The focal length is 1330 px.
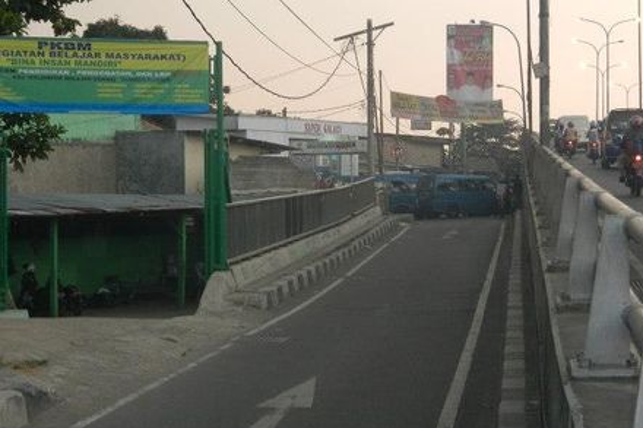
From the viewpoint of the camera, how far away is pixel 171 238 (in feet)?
91.9

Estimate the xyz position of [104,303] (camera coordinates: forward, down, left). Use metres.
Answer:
(26.61, 1.78, 4.32)

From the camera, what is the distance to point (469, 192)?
5255 cm

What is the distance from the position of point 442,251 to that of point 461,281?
782 centimetres

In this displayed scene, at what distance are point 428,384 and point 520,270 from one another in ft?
40.0

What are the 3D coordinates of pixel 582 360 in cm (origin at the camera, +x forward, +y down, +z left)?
(589, 65, -116)

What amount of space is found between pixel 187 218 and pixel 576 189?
17415mm

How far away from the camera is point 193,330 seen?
17.0m

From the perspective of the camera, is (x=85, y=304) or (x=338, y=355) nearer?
(x=338, y=355)

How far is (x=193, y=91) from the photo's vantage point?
19718mm

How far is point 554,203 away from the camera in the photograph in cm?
1490

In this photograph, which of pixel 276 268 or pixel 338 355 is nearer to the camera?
pixel 338 355

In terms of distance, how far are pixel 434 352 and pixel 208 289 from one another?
236 inches

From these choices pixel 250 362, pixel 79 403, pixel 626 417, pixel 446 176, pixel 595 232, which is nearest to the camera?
pixel 626 417

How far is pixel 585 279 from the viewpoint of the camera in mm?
7970

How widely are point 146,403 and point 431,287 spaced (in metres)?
12.2

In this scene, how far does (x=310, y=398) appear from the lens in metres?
11.6

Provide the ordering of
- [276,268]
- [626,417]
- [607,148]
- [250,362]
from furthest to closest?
1. [607,148]
2. [276,268]
3. [250,362]
4. [626,417]

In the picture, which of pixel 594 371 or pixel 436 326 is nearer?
pixel 594 371

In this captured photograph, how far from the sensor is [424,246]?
3471 cm

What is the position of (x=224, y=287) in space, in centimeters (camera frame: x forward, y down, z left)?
(2043, 112, 149)

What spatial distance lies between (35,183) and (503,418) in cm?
3222

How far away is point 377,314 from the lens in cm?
1913
